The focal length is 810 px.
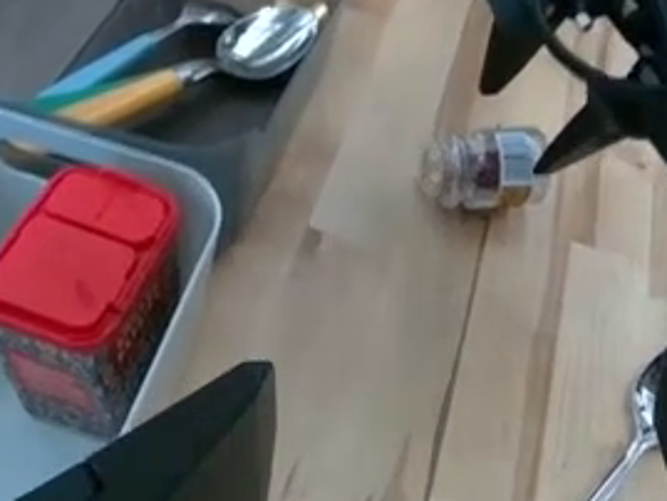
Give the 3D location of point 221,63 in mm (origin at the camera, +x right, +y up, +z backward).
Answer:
(-58, 98, -428)

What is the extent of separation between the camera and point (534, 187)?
40.1cm

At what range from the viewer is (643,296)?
0.401m

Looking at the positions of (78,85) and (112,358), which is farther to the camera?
(78,85)

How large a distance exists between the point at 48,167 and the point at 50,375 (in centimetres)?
8.5

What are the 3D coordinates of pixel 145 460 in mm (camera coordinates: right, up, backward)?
(-18, -20, -77)

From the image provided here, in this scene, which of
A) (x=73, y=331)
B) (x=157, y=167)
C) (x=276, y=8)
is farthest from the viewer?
(x=276, y=8)

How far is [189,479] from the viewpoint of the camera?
2.98 inches

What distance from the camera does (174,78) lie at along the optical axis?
404 mm

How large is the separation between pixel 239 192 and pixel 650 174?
249 mm

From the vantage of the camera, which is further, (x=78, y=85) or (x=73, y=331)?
(x=78, y=85)

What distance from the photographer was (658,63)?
0.970ft

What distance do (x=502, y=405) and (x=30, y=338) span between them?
19.8 cm

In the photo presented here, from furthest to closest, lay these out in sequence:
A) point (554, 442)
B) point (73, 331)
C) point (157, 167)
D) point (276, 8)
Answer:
point (276, 8), point (554, 442), point (157, 167), point (73, 331)

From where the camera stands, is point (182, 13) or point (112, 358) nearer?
point (112, 358)

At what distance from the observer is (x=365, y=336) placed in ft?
1.197

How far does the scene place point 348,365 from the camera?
0.355 m

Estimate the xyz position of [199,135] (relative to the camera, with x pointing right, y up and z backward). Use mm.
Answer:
(-67, 59, -415)

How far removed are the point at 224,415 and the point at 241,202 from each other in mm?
276

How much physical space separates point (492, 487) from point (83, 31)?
0.315 metres

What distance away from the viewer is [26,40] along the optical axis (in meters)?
0.410

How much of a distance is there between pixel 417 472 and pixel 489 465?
0.032m

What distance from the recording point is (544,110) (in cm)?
47.2
